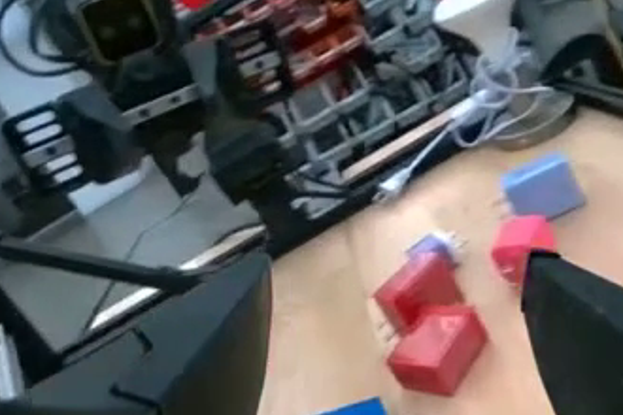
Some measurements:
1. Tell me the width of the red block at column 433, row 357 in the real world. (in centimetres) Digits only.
4.4
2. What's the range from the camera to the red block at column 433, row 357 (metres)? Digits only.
0.387
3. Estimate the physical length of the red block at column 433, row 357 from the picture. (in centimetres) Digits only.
6.6
